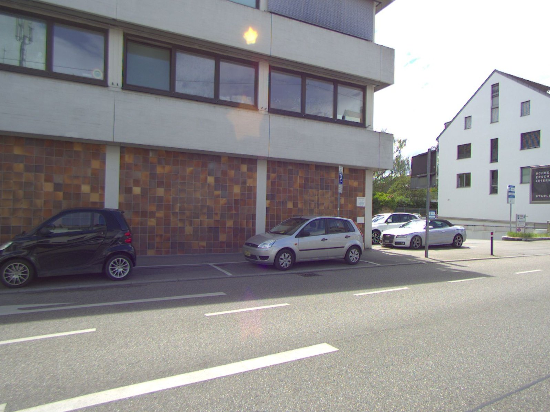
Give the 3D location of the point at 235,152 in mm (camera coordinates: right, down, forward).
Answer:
(-1458, -1919, 12539)

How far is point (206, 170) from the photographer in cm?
1198

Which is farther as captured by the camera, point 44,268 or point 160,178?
point 160,178

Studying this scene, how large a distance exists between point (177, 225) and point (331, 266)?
5427 mm

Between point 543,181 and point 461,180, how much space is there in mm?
13112

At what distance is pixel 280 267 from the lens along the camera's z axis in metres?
9.24

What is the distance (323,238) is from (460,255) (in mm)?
5819

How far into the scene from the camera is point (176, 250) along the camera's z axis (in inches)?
451

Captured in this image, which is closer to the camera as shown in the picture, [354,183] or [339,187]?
[339,187]

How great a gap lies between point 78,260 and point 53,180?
4303 millimetres

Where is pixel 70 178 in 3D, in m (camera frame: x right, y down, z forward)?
(-6.28, -0.80, 10.12)

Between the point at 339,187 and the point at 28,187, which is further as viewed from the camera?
the point at 339,187

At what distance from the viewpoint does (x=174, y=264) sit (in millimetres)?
8917

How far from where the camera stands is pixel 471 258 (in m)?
12.2

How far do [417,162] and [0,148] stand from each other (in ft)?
46.3

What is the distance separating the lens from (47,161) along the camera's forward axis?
9.87m

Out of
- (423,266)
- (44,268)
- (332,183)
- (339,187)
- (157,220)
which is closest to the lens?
(44,268)

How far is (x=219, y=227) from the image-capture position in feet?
40.1

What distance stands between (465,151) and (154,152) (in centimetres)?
3882

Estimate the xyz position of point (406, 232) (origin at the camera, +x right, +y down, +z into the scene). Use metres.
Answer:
(6.02, 1.17, 15.74)

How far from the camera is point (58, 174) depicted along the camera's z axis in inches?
394

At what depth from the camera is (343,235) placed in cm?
1035

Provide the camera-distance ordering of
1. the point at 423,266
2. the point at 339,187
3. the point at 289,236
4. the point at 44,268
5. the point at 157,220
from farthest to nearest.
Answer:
the point at 339,187 > the point at 157,220 > the point at 423,266 > the point at 289,236 > the point at 44,268
